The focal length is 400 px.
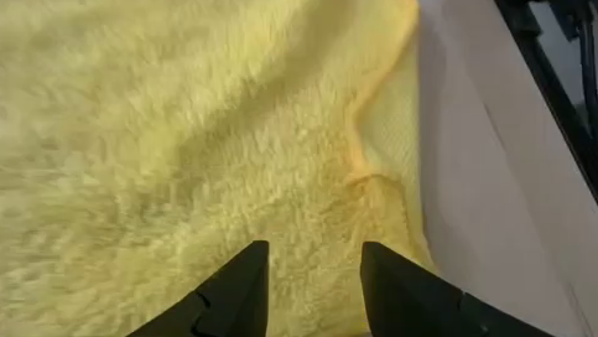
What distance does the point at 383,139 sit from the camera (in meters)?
0.185

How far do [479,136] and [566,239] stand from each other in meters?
0.064

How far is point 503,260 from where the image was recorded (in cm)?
17.6

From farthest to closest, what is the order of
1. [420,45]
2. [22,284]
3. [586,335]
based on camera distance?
[420,45] → [586,335] → [22,284]

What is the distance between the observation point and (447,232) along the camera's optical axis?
17.3 cm

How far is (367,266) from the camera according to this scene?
99 millimetres

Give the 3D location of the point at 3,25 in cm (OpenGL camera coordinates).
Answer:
(-10.9, 5.3, -14.6)

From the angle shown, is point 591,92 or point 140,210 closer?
point 140,210

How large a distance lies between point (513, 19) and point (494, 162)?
0.390 feet

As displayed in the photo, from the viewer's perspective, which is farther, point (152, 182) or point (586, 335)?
point (586, 335)

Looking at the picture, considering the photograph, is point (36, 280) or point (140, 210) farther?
point (140, 210)

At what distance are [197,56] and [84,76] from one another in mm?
45

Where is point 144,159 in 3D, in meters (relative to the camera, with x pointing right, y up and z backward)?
(-0.055, 0.003, -0.141)

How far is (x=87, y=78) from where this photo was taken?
0.484ft

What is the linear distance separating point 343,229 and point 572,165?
150 millimetres

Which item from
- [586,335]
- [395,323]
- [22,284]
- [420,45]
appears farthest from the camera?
[420,45]

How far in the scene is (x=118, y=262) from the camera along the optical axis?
122 mm

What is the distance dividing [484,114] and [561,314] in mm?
103

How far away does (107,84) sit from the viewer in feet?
0.489

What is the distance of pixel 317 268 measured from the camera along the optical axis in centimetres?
14.4

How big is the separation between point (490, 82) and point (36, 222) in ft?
0.748

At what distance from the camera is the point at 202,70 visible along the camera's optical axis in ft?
0.549

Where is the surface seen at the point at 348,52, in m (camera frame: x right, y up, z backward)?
(0.024, 0.057, -0.203)
